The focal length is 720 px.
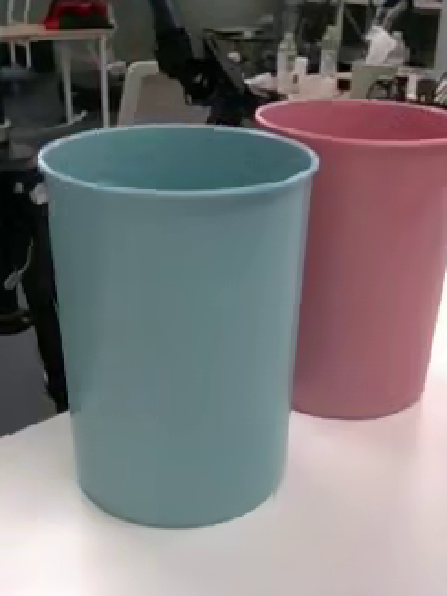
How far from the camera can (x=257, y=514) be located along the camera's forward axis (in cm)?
47.0

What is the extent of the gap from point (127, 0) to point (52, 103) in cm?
175.0

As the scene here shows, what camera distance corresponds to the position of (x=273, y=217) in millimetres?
381

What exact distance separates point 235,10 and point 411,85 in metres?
5.696

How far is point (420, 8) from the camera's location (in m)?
7.481

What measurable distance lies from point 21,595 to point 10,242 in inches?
20.46

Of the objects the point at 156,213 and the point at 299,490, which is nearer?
the point at 156,213

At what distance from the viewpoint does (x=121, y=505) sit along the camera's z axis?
457 millimetres

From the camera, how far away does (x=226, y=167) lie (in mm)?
498

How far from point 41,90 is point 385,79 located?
4.774 meters

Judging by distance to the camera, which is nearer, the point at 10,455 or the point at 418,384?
the point at 10,455

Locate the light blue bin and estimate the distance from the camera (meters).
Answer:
(180,323), 0.387 meters

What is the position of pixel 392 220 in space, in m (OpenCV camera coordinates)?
(0.117, -0.053, 0.493)

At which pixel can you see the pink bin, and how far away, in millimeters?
(372,250), 502 millimeters

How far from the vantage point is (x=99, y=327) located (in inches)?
15.72

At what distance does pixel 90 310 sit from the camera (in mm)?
398

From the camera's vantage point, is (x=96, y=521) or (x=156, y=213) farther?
(x=96, y=521)

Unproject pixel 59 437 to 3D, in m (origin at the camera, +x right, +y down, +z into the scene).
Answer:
(-0.123, 0.105, 0.541)

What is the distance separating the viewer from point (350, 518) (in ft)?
1.530
